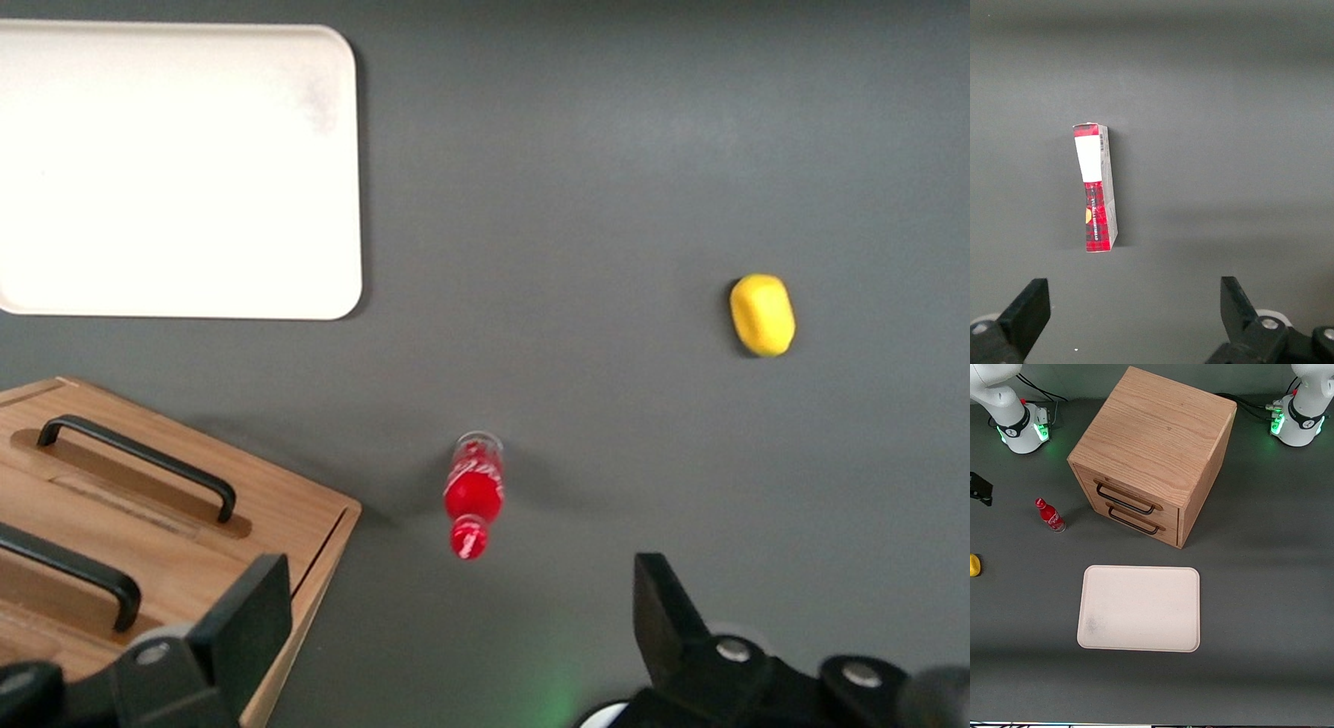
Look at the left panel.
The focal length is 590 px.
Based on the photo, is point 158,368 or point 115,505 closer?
point 115,505

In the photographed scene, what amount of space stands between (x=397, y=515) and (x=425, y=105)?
0.419 m

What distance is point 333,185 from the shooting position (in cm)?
55.8

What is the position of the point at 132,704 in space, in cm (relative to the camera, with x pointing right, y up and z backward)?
(-5.1, -4.9, -8.3)

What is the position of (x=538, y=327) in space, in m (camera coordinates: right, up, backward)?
(0.047, 0.037, -0.591)

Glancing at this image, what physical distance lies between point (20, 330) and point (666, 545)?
0.717 m

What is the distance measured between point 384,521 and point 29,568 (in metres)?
0.328

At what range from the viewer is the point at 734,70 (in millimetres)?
538

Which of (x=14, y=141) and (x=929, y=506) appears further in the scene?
(x=929, y=506)

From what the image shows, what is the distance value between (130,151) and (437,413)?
1.279 ft

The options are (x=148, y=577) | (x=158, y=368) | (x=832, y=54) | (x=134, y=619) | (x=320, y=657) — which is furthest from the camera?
(x=320, y=657)

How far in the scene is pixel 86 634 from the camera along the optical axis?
0.340m

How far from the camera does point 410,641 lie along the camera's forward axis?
26.46 inches

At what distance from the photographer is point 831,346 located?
0.596 meters

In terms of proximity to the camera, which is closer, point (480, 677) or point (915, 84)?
point (915, 84)

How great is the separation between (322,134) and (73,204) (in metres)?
0.255

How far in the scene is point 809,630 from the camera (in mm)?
670

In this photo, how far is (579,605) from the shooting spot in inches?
26.04

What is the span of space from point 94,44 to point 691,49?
54.9 centimetres

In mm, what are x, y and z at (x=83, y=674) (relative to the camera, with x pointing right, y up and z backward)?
(-227, -171, -320)

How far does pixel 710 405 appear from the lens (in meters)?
0.610

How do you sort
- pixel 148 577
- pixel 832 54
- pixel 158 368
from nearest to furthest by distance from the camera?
1. pixel 148 577
2. pixel 832 54
3. pixel 158 368

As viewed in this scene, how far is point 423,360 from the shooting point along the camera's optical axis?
1.964ft
